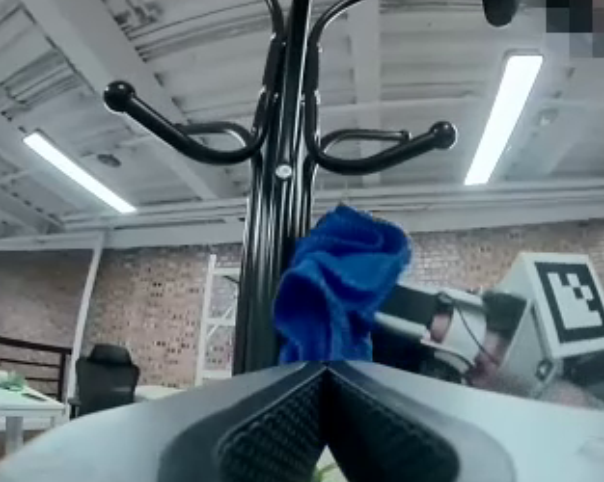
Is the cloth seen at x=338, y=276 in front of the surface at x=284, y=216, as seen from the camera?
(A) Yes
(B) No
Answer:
(A) Yes
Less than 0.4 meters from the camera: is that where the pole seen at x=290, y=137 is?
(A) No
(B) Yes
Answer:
(B) Yes
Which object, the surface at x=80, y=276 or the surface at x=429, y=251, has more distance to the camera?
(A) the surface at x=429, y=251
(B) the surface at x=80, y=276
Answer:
(B) the surface at x=80, y=276
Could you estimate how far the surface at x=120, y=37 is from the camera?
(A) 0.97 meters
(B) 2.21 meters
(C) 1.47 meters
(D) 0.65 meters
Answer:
(C) 1.47 meters
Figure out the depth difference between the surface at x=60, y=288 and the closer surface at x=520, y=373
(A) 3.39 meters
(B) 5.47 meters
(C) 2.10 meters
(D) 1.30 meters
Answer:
(A) 3.39 meters
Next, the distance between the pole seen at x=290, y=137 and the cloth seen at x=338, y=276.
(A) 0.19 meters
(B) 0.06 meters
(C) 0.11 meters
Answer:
(C) 0.11 meters
